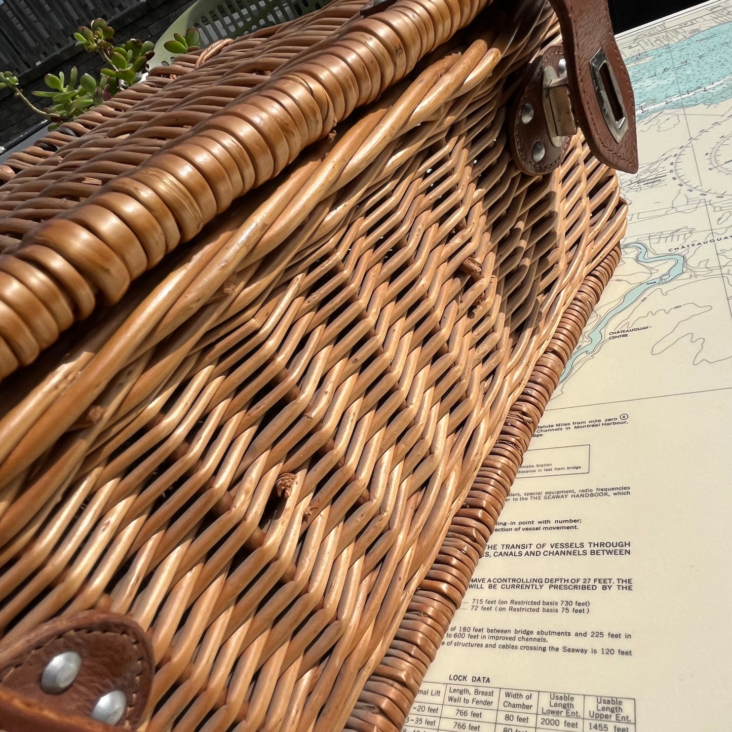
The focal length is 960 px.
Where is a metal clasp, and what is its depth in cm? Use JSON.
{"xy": [609, 95], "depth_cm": 33.3}
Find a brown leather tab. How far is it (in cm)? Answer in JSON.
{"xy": [534, 120], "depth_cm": 32.9}
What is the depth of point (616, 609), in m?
0.284
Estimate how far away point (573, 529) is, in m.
0.309
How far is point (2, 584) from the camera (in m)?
0.224
